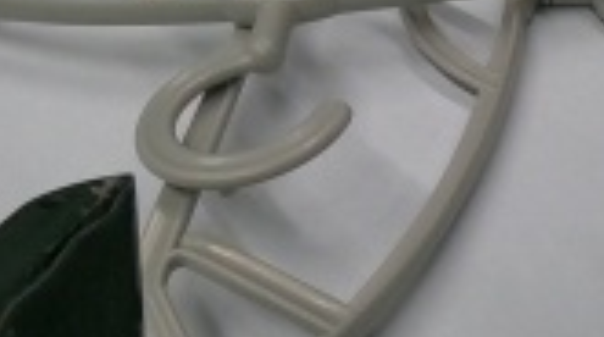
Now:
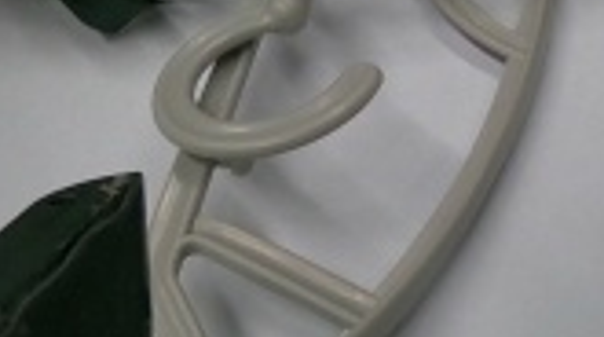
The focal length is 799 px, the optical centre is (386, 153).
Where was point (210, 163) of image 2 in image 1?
[197, 181]
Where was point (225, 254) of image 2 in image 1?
[210, 267]
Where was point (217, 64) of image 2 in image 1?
[203, 99]
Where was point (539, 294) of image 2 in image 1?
[505, 307]
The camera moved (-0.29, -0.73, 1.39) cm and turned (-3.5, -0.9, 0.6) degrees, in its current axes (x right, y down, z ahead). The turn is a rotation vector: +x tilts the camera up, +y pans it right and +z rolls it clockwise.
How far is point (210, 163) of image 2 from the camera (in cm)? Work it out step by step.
Match in image 1: (197, 181)
Lens distortion: small
With the camera's turn undone = (197, 181) rotated by (3.5, 0.9, -0.6) degrees = (210, 134)
Disparity in y = 134 - 163 = -29 px
Pixels from centre = 134 - 153 = -19 px
Depth = (focal length * move down - pixels from centre * move ahead) / disparity = (799 * (-0.73) - (-19) * 1.39) / (-29) = (-583.27 - (-26.41)) / (-29) = -556.86 / (-29) = 19.2 cm
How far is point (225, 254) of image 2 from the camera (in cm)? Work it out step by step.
Match in image 1: (210, 267)
Lens distortion: small
With the camera's turn undone = (210, 267) rotated by (3.5, 0.9, -0.6) degrees = (225, 219)
Disparity in y = 219 - 254 = -35 px
Pixels from centre = 219 - 153 = 66 px
Depth = (focal length * move down - pixels from centre * move ahead) / disparity = (799 * (-0.73) - 66 * 1.39) / (-35) = (-583.27 - 91.74) / (-35) = -675.01 / (-35) = 19.3 cm
